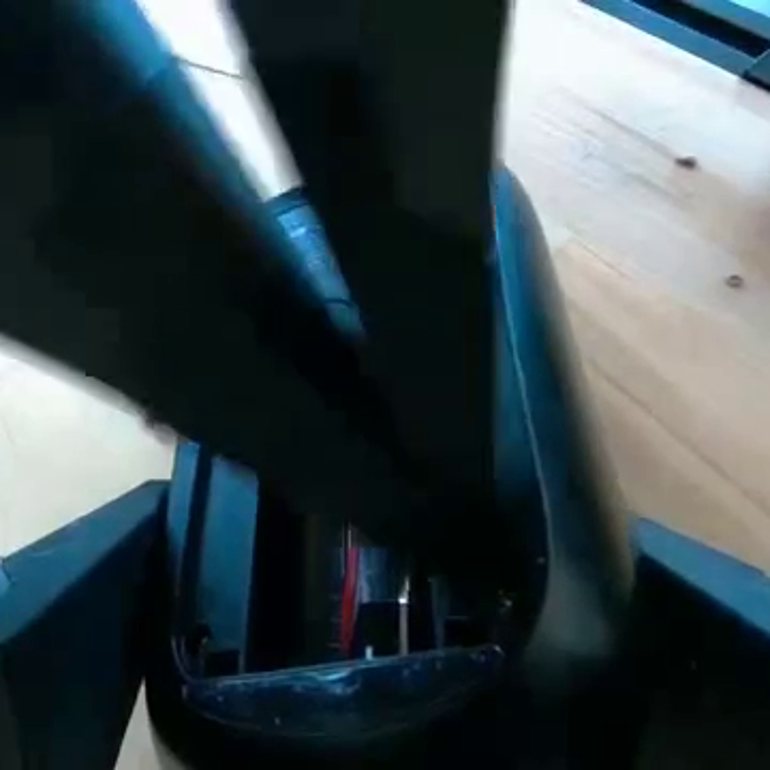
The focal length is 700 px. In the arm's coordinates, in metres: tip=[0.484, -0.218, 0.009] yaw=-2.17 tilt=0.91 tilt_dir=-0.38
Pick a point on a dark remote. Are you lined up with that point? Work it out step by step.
Dark remote: at (356, 578)
Spot straight below the gripper: (361, 511)
Error right in the picture ≈ 0.003 m
Error up in the picture ≈ -0.017 m
Picture right, in the arm's axes = (cos(yaw), sin(yaw)) = (cos(-2.17), sin(-2.17)) = (-0.564, -0.826)
Picture up, in the arm's axes = (-sin(yaw), cos(yaw)) = (0.826, -0.564)
Move = error right × picture right + error up × picture up = 0.003 × (-0.564, -0.826) + (-0.017) × (0.826, -0.564) = (-0.016, 0.007) m
Goal = tip + move = (0.484, -0.218) + (-0.016, 0.007) = (0.468, -0.211) m
Distance to move = √((-0.016)² + 0.007²) = 0.017 m
Lined up (within 0.02 m)? 0.017 < 0.02, so yes
